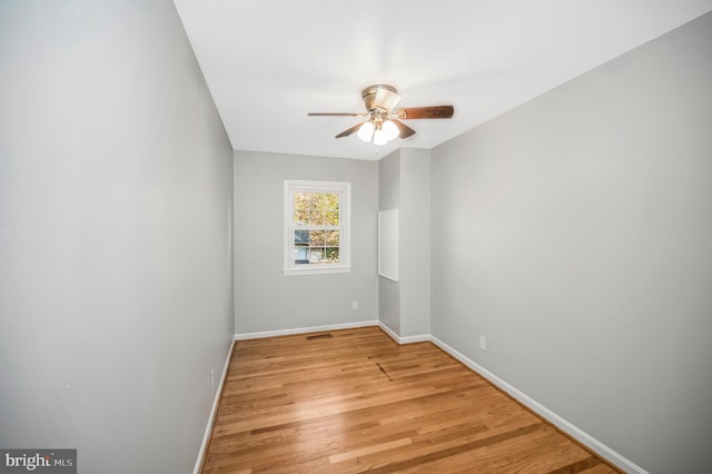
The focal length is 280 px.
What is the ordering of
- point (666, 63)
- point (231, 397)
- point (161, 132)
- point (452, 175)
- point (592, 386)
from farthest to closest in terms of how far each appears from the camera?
point (452, 175) > point (231, 397) > point (592, 386) > point (666, 63) > point (161, 132)

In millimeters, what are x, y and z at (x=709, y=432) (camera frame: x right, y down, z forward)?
(1787, 988, 1428)

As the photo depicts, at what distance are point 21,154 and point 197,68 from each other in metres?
1.65

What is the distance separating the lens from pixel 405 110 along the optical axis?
2.05 m

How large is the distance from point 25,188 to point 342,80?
1917 millimetres

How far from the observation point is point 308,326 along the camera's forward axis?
13.6 feet

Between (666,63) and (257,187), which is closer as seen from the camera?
(666,63)

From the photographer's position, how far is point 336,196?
4316mm

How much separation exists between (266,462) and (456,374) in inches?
78.4

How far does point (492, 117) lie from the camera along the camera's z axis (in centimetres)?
274

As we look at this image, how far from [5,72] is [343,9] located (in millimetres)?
1361

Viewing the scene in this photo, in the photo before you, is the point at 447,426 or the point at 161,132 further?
the point at 447,426

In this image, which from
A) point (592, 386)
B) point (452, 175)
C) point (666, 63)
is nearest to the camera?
point (666, 63)

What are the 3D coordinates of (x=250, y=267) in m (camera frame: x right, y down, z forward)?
(-1.46, 0.42, 3.92)

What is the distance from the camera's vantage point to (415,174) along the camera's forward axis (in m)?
3.76

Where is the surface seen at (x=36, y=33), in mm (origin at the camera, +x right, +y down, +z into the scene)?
(-608, -386, 537)

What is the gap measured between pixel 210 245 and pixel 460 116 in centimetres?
253

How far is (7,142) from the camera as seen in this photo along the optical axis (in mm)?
472

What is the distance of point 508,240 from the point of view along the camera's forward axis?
264 cm

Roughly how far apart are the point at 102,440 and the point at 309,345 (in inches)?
121

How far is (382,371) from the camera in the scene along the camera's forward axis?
304cm

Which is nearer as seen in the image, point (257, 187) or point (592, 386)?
point (592, 386)

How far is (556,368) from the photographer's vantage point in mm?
2191
